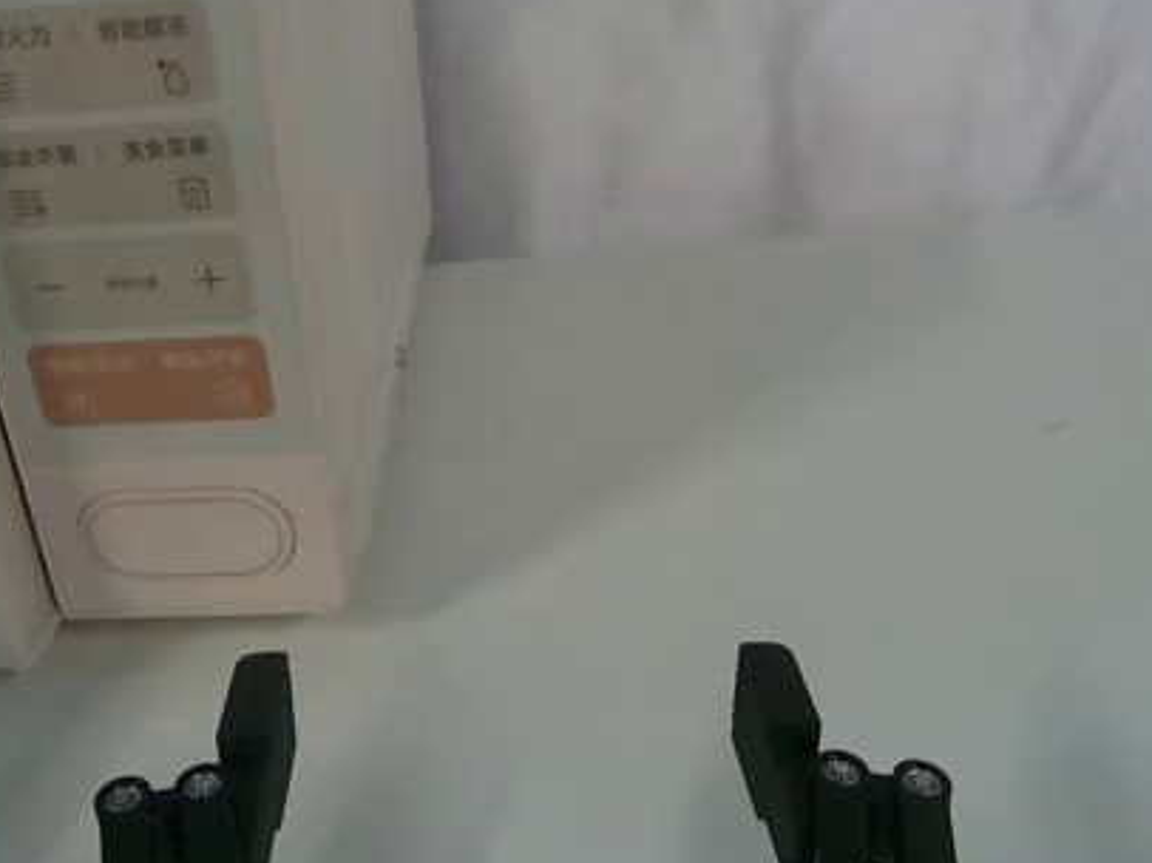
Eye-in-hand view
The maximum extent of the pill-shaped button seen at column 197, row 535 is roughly 2.1 inches.
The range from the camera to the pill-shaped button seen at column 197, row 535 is 11.4 inches.
